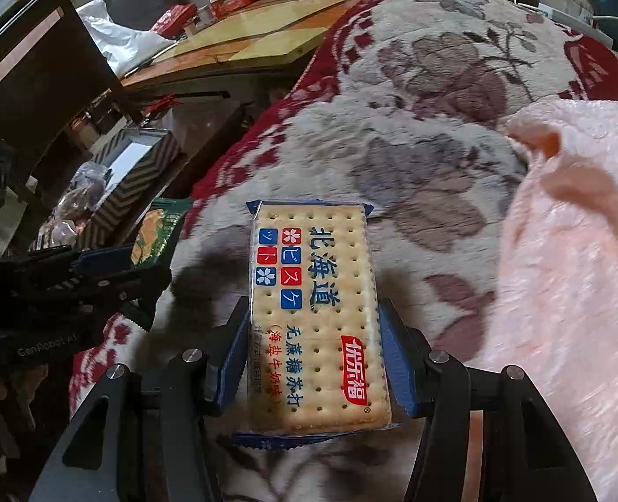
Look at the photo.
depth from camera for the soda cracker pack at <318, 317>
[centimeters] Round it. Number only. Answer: 11
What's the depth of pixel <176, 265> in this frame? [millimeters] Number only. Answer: 221
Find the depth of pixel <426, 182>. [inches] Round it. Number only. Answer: 8
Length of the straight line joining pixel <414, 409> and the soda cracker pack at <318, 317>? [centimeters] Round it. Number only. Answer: 5
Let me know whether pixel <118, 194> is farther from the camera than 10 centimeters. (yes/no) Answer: yes
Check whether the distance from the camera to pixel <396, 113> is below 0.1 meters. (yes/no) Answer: no
